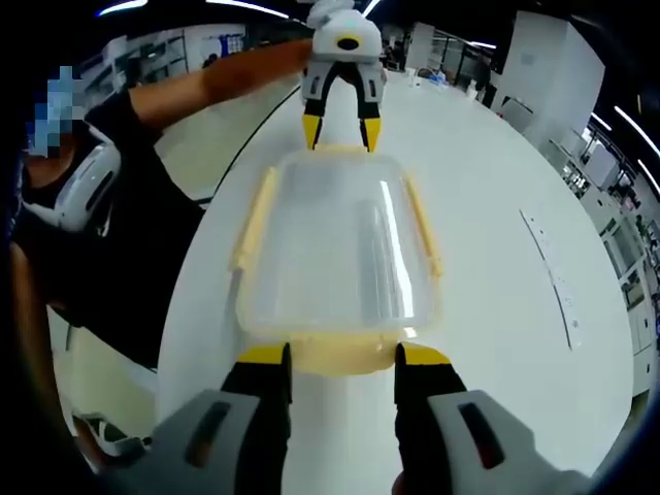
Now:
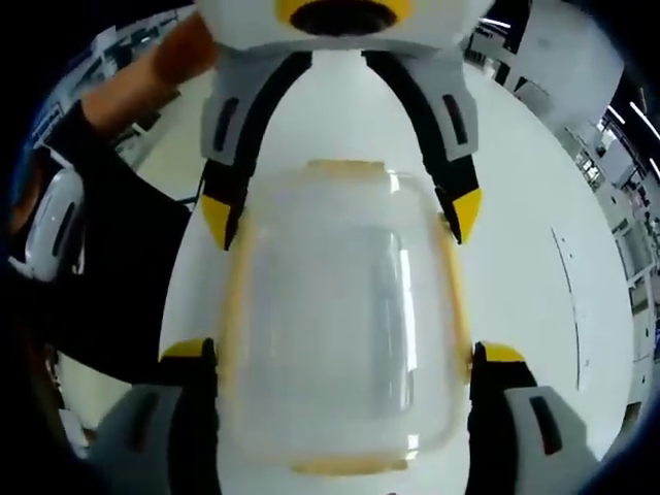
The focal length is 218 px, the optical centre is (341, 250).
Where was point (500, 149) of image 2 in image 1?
[471, 153]
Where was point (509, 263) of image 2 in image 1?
[476, 230]
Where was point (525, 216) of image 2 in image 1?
[491, 200]
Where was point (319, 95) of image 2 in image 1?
hidden
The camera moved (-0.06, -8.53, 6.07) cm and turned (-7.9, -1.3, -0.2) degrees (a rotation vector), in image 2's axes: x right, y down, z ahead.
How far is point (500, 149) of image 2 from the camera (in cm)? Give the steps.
In image 1: (471, 153)
Lens distortion: too large to triangulate
Estimated depth ≈ 34.4 cm
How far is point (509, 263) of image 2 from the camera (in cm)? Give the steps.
In image 1: (476, 230)
Lens distortion: too large to triangulate
Estimated depth ≈ 21.8 cm
